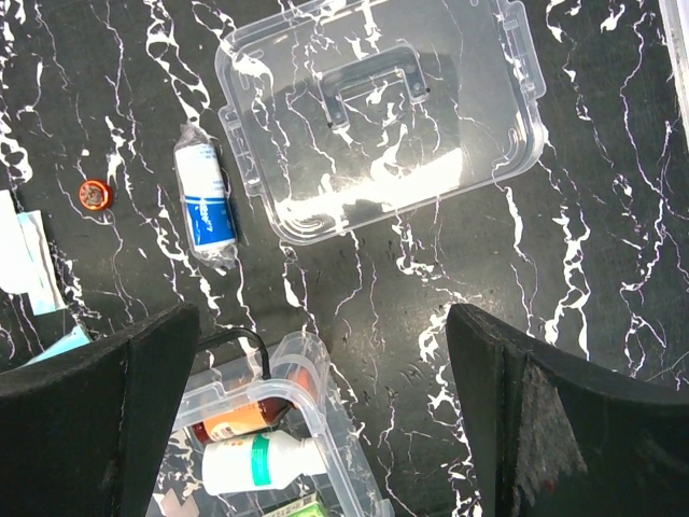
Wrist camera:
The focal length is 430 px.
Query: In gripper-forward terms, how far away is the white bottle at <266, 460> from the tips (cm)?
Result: 1.2 cm
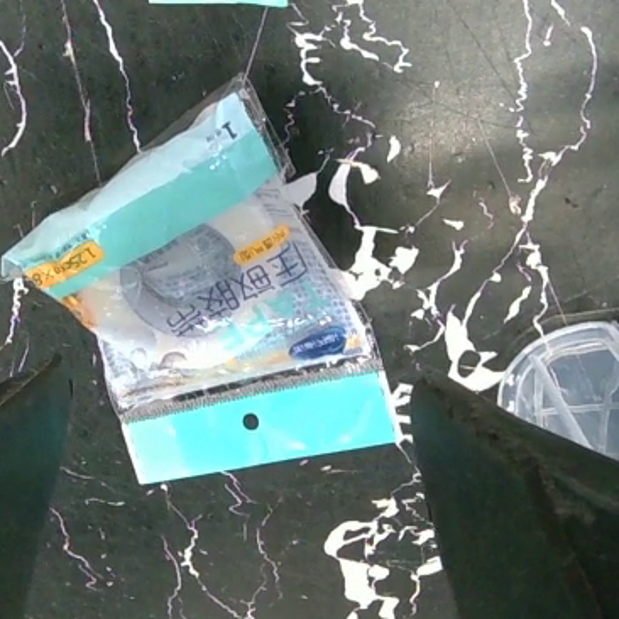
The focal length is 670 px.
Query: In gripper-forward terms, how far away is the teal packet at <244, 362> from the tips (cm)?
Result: 1.5 cm
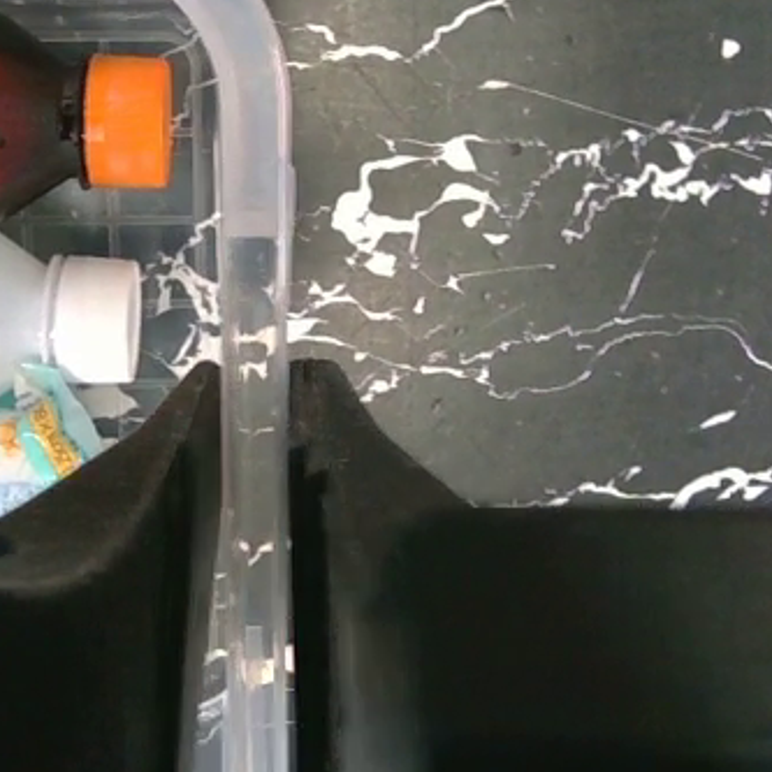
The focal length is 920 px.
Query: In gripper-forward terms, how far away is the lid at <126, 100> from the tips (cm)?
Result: 6.4 cm
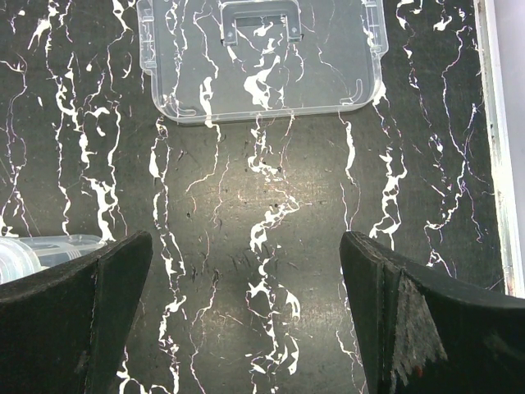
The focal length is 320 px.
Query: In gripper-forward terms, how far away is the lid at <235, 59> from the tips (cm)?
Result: 24.0 cm
